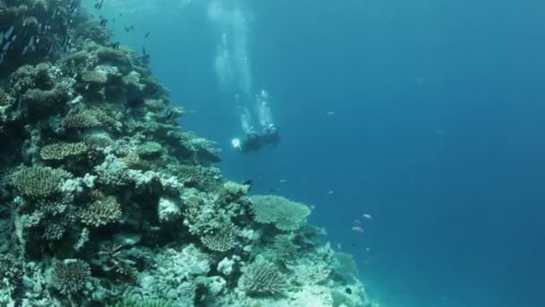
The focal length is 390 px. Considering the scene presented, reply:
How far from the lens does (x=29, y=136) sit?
789cm

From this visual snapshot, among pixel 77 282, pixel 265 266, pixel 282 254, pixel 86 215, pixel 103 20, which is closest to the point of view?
pixel 77 282

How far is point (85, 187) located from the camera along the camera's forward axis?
6.38 m

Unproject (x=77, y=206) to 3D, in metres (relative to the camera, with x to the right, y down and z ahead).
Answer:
(-3.07, 0.84, 6.18)

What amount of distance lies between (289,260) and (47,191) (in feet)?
18.5

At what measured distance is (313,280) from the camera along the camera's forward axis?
9.11 m

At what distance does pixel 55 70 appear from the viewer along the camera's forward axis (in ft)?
29.1

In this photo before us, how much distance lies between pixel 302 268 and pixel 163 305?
4843mm

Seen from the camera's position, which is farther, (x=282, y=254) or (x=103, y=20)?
(x=103, y=20)

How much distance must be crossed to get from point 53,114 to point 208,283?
15.1 ft

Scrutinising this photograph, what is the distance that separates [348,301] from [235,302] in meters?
5.47

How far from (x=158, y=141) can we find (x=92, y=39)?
6.76 metres

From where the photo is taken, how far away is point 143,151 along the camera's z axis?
28.2 feet

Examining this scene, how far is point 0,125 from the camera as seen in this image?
25.2 ft

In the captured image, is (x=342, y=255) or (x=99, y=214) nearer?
(x=99, y=214)

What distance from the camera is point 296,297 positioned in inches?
307

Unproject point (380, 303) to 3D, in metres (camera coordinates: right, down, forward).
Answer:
(7.46, 10.37, 27.06)

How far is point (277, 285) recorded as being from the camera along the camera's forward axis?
7.33 m

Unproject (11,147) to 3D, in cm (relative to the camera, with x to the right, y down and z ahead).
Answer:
(-533, -12, 799)

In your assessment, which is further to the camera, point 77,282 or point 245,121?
point 245,121

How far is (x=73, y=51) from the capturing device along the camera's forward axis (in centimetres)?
1216

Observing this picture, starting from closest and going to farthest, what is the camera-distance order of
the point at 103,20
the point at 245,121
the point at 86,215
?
the point at 86,215, the point at 103,20, the point at 245,121

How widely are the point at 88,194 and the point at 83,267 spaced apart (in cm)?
152
